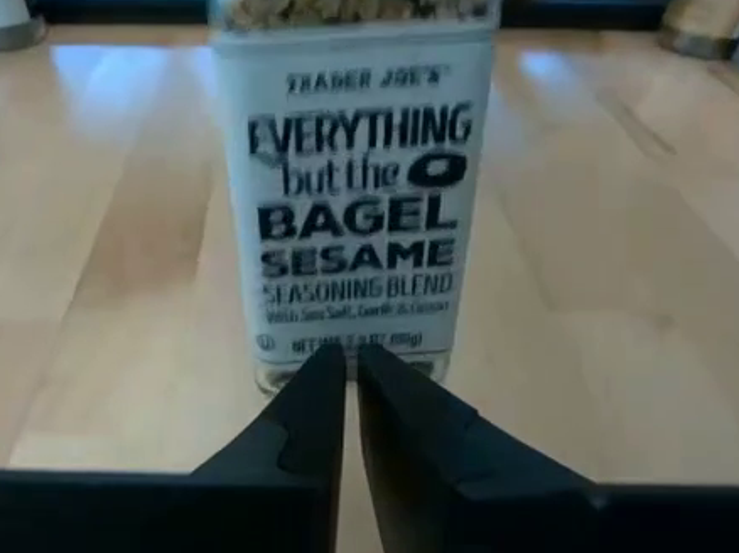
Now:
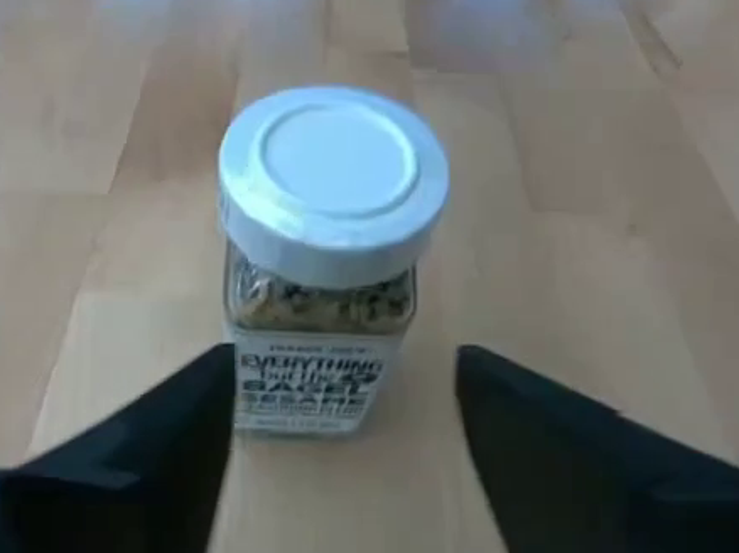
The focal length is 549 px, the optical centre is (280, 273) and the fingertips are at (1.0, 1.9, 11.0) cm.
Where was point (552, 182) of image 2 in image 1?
[565, 277]
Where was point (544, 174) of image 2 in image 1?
[554, 269]
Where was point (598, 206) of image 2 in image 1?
[620, 298]
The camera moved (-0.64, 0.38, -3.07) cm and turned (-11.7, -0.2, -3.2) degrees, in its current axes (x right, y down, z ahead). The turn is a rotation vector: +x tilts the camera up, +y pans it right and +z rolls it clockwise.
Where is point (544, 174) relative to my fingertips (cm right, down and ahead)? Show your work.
In image 1: (554, 269)
Lens distortion: small
Without the rotation = (554, 269) rotated by (11.7, 0.2, 3.2) degrees = (565, 171)
Disparity in x = 565 - 544 = 21 px
Pixels from centre = 565 - 280 = 285 px
Depth = (focal length * move right - pixels from centre * move ahead) / disparity = (549 * (-0.64) - 285 * (-3.07)) / 21 = (-351.36 - (-874.95)) / 21 = 523.59 / 21 = 24.9 cm
Right of the camera = (x - centre x) * depth / focal length = (544 - 280) * 24.9 / 549 = 12.0 cm
Down from the camera = (y - centre y) * depth / focal length = (174 - 273) * 24.9 / 549 = -4.5 cm
Offset = (right, down, depth) - fingertips = (12.0, -4.5, 24.9) - (1.0, 1.9, 11.0) = (11.0, -6.4, 13.9) cm
Between the fingers? no
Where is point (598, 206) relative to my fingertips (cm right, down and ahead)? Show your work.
In image 1: (620, 298)
Lens distortion: small
Without the rotation = (620, 298) rotated by (11.7, 0.2, 3.2) degrees = (627, 204)
Disparity in x = 627 - 598 = 29 px
Pixels from centre = 627 - 280 = 347 px
Depth = (focal length * move right - pixels from centre * move ahead) / disparity = (549 * (-0.64) - 347 * (-3.07)) / 29 = (-351.36 - (-1065.29)) / 29 = 713.93 / 29 = 24.6 cm
Right of the camera ~ 14.4 cm
Down from the camera ~ -3.1 cm
Offset = (right, down, depth) - fingertips = (14.4, -3.1, 24.6) - (1.0, 1.9, 11.0) = (13.4, -5.0, 13.6) cm
Between the fingers? no
